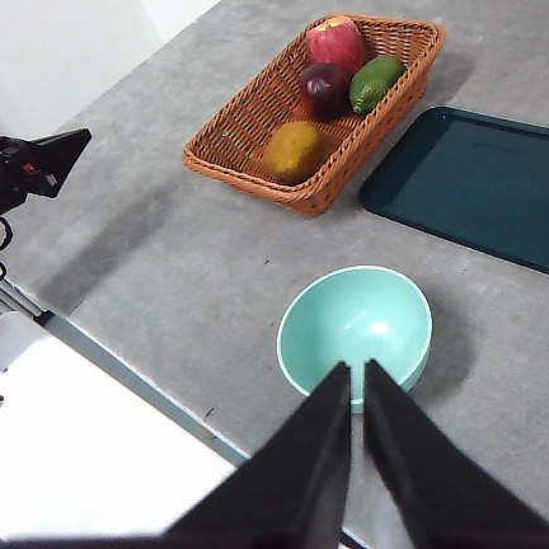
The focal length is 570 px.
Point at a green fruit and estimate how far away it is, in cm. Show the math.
Position in the image: (371, 84)
Endpoints: (352, 104), (394, 57)
Apparent size = sqrt((394 - 352)^2 + (104 - 57)^2) = 63 px
True size: about 7.1 cm
Distance = focal length * true size / apparent size = 570 * 7.1 / 63 = 64.2 cm
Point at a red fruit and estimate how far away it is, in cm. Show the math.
Position in the image: (334, 41)
Endpoints: (313, 61), (361, 37)
Apparent size = sqrt((361 - 313)^2 + (61 - 37)^2) = 54 px
True size: about 6.2 cm
Distance = focal length * true size / apparent size = 570 * 6.2 / 54 = 65.4 cm
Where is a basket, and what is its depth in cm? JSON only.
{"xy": [226, 148], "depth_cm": 65.4}
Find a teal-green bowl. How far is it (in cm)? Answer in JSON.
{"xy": [362, 313], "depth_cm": 48.2}
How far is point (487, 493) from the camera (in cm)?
7.4
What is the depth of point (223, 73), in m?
0.831
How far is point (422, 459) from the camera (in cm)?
8.2
